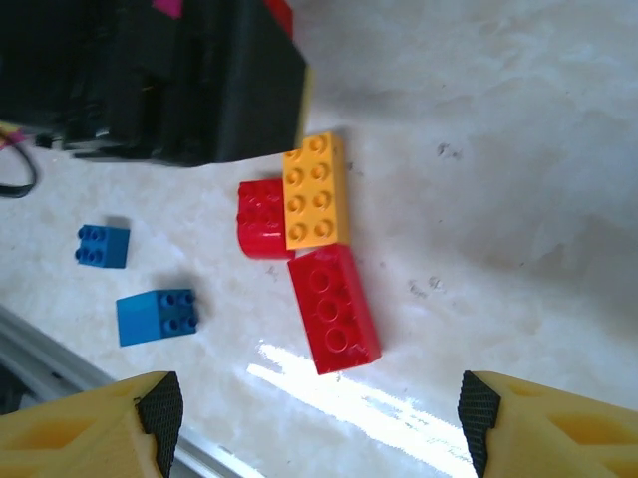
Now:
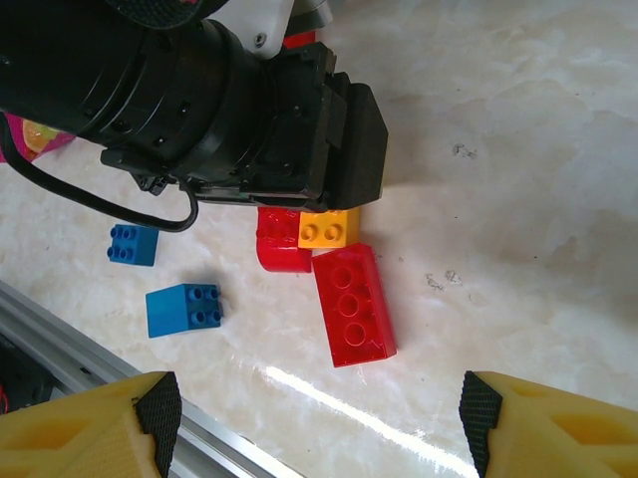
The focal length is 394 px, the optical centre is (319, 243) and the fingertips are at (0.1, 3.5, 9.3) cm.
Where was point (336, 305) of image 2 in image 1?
[315, 309]
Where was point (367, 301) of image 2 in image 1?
[347, 304]
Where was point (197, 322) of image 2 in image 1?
[171, 330]
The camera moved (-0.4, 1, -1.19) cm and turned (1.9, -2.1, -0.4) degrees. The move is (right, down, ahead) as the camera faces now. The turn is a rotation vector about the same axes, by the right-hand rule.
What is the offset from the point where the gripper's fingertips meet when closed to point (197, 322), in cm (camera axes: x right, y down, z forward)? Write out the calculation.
Same point in image 1: (171, 330)
Lens distortion: small
With the camera's turn undone = (171, 330) rotated by (-1.9, 2.1, 0.4) degrees = (186, 342)
Shift in y = 342 − 322 = 20 px
Pixels from centre = 342 − 243 = 99 px
Depth = (focal length × move down − pixels from centre × move ahead) / shift = (394 × 1 − 99 × (-1.19)) / 20 = (394 − (-117.81)) / 20 = 511.81 / 20 = 25.6 cm
Right of the camera = (x − centre x) × depth / focal length = (197 − 319) × 25.6 / 394 = -7.9 cm
Down from the camera = (y − centre y) × depth / focal length = (322 − 243) × 25.6 / 394 = 5.1 cm
From the fingertips = (right, down, depth) − fingertips = (-7.9, 5.1, 25.6) − (0.1, 3.5, 9.3) = (-8.0, 1.6, 16.3) cm
Is that point where the fingertips would close? no
